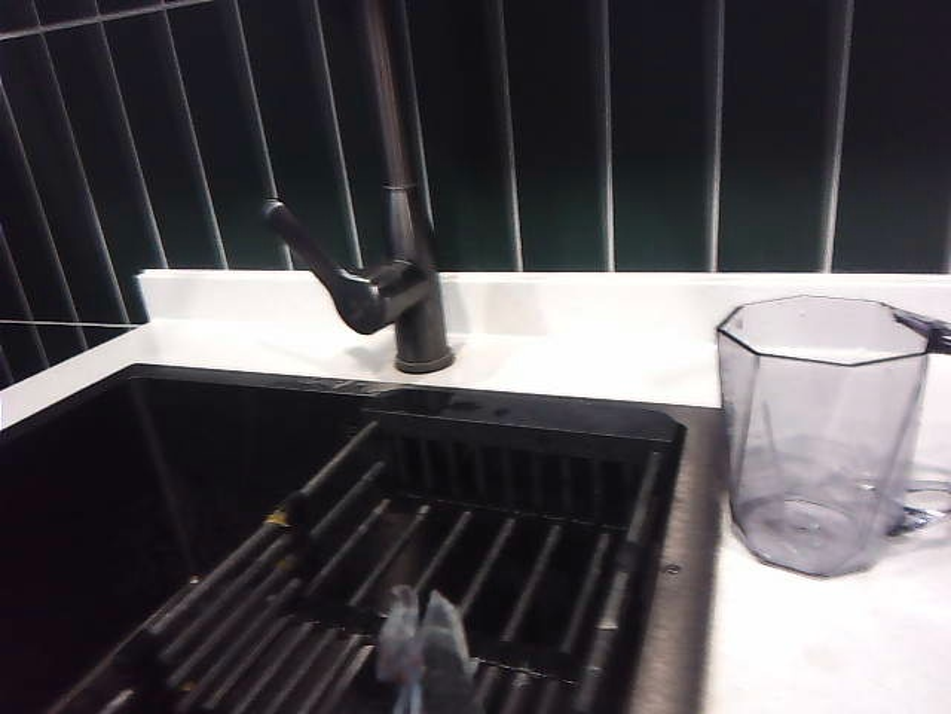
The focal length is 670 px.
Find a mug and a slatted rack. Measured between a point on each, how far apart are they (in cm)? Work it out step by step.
Mug: at (823, 432), depth ≈ 25.1 cm
Slatted rack: at (505, 536), depth ≈ 43.7 cm
Difference in the image plane ≈ 14.2 cm
Depth difference = 43.7 − 25.1 = 18.6 cm
Straight-line distance = √(difference in the image plane² + depth difference²) = √(14.2² + 18.6²) = 23.4 cm
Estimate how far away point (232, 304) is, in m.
0.680
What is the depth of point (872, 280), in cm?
47.1
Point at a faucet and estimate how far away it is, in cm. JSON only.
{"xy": [400, 281], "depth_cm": 48.2}
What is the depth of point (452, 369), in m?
0.533
